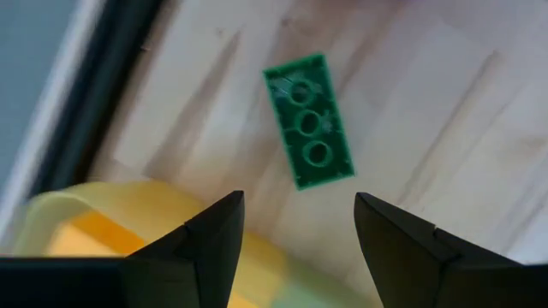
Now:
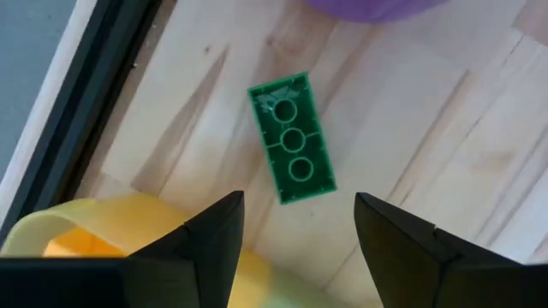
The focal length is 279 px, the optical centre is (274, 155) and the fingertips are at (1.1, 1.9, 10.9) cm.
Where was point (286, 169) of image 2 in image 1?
[303, 154]
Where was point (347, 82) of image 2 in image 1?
[366, 63]
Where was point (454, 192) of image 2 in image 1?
[479, 178]
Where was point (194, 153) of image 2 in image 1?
[207, 140]
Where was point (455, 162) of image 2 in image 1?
[480, 149]
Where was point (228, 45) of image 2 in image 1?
[241, 27]
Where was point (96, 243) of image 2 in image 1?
[111, 226]
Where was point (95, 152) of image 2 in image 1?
[106, 139]
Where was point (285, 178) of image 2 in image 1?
[302, 163]
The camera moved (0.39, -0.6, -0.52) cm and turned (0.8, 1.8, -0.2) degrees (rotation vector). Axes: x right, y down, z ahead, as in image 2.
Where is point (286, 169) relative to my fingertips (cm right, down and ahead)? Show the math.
In image 1: (303, 154)
Lens distortion: small
Without the rotation = (303, 154) rotated by (-0.8, -1.8, 0.2) degrees = (294, 158)
Disparity in y = 158 - 169 = -11 px
Pixels from centre = 158 - 155 = 3 px
Depth = (focal length * move down - pixels from centre * move ahead) / disparity = (279 * (-0.6) - 3 * (-0.52)) / (-11) = (-167.4 - (-1.56)) / (-11) = -165.84 / (-11) = 15.1 cm
Right of the camera = (x - centre x) * depth / focal length = (286 - 274) * 15.1 / 279 = 0.6 cm
Down from the camera = (y - centre y) * depth / focal length = (169 - 155) * 15.1 / 279 = 0.8 cm
From the fingertips = (right, down, depth) - fingertips = (0.6, 0.8, 15.1) - (1.1, 1.9, 10.9) = (-0.5, -1.1, 4.2) cm
Is that point where the fingertips would close? no
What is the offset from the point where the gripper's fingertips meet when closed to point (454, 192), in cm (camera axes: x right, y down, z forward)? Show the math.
In image 1: (479, 178)
Lens distortion: small
Without the rotation = (479, 178) rotated by (-0.8, -1.8, 0.2) degrees = (466, 182)
Disparity in x = 466 - 454 = 12 px
Pixels from centre = 466 - 274 = 192 px
Depth = (focal length * move right - pixels from centre * move ahead) / disparity = (279 * 0.39 - 192 * (-0.52)) / 12 = (108.81 - (-99.84)) / 12 = 208.65 / 12 = 17.4 cm
Right of the camera = (x - centre x) * depth / focal length = (454 - 274) * 17.4 / 279 = 11.2 cm
Down from the camera = (y - centre y) * depth / focal length = (192 - 155) * 17.4 / 279 = 2.3 cm
From the fingertips = (right, down, depth) - fingertips = (11.2, 2.3, 17.4) - (1.1, 1.9, 10.9) = (10.1, 0.4, 6.5) cm
Is that point where the fingertips would close? no
